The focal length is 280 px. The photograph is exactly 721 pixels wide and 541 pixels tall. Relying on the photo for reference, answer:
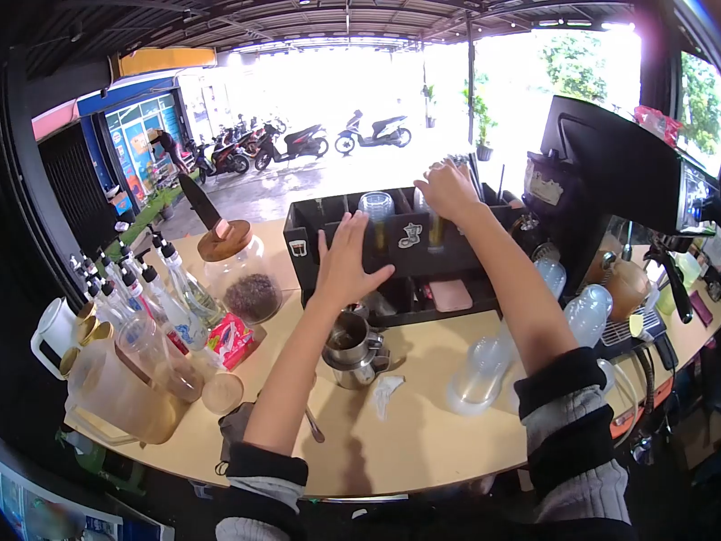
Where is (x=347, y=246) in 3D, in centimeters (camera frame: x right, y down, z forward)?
(-1.9, -3.4, 39.4)

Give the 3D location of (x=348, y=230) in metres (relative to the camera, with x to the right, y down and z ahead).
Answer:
(-0.017, -0.059, 0.410)

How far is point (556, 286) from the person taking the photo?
354 mm

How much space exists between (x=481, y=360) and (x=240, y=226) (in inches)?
19.91

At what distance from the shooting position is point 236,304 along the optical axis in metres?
0.570

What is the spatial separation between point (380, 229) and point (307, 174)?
4902 mm

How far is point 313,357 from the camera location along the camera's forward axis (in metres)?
0.324

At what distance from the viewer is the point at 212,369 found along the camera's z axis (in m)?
0.522

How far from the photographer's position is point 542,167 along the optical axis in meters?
0.354

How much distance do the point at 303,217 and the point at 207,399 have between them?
0.423 meters

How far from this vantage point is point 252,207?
13.514 feet

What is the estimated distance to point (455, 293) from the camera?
55.7cm

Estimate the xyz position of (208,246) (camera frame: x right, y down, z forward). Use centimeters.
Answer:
(-29.7, -4.9, 48.3)

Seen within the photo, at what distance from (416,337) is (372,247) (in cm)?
20.3

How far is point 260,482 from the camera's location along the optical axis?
205mm

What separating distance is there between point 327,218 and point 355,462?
0.449 metres

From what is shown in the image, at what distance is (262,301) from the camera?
58.8 cm

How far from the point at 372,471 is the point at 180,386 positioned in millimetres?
425
